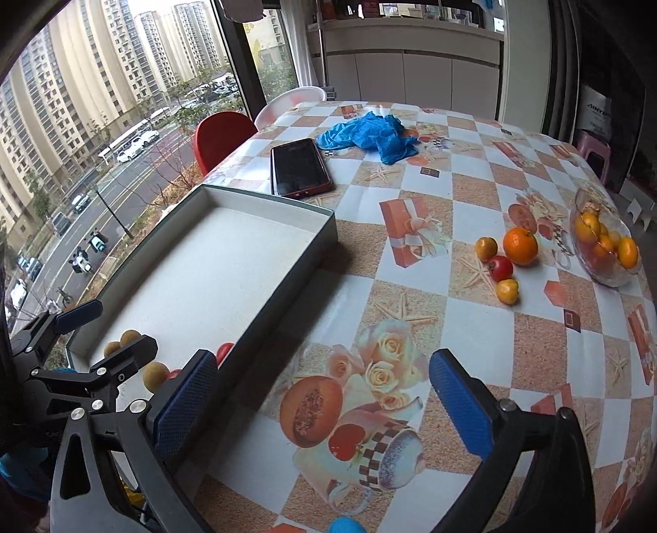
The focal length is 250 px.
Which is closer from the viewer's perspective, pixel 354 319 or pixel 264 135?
pixel 354 319

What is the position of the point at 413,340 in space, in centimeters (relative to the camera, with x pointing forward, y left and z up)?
(17.3, -6.7, -4.4)

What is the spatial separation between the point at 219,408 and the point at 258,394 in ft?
0.112

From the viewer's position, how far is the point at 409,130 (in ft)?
1.236

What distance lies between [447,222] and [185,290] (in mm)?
281

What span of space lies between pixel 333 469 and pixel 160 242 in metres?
0.310

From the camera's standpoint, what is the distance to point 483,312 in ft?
0.569

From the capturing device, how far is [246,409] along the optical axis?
0.162 meters

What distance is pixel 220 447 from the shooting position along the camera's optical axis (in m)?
0.146

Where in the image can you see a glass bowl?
[605, 246]

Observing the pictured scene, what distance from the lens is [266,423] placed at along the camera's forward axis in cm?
15.5

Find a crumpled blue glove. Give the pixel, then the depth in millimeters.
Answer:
[370, 135], 326 millimeters

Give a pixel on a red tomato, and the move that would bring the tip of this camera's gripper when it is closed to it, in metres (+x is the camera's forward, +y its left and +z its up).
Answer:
(500, 269), offset (0.045, -0.149, 0.046)

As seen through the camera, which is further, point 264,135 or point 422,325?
point 264,135

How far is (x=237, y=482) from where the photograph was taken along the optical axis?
12.9cm

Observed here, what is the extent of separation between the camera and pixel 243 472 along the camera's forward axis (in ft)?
0.439

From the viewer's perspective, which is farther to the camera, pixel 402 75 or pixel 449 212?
pixel 402 75

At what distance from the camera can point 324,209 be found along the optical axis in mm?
219

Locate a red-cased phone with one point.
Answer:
(299,166)

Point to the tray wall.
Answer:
[263,295]

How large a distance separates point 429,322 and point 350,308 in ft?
0.208

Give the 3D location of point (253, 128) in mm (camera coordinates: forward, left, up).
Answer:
(912, 293, 648)
